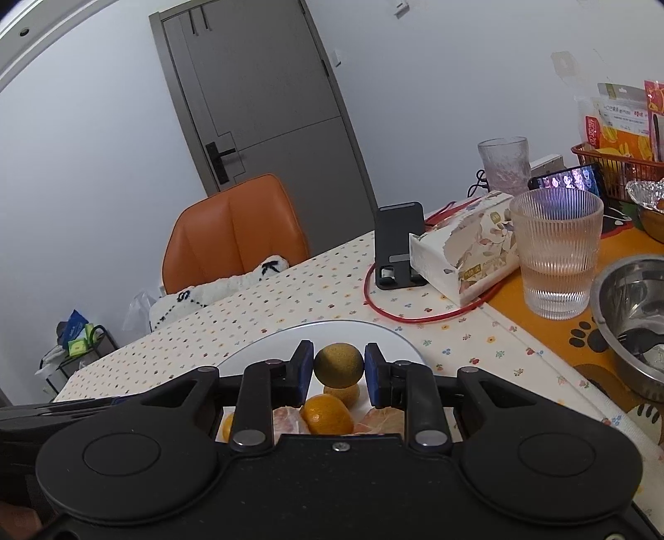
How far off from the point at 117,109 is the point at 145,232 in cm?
74.7

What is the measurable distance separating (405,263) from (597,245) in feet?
0.729

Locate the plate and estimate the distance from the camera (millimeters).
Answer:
[286, 338], 278 millimeters

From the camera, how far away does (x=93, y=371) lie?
1.398 ft

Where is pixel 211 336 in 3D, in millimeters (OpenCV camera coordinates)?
(-185, 88, 407)

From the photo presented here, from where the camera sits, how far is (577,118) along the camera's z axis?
45.5cm

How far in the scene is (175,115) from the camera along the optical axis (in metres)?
1.331

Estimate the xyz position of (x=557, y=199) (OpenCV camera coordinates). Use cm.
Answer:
(20.7, -7.1, 23.8)

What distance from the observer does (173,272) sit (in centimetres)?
79.6

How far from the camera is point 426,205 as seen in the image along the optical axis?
128.6cm

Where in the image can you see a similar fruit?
[342, 394]

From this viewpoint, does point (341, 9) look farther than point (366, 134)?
No

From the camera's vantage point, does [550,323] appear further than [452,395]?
Yes

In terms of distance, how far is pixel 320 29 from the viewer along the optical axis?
52.85 inches

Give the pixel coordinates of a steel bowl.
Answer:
(635, 315)

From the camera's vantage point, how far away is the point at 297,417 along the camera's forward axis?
17.0 cm

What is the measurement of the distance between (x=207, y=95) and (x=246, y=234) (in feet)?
3.627

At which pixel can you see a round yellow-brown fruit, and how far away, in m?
(338,363), 0.126 m

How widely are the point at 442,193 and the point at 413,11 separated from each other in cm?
70.0

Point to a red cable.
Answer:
(416, 320)

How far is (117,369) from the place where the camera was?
40.2 centimetres

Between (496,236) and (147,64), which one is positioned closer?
(496,236)
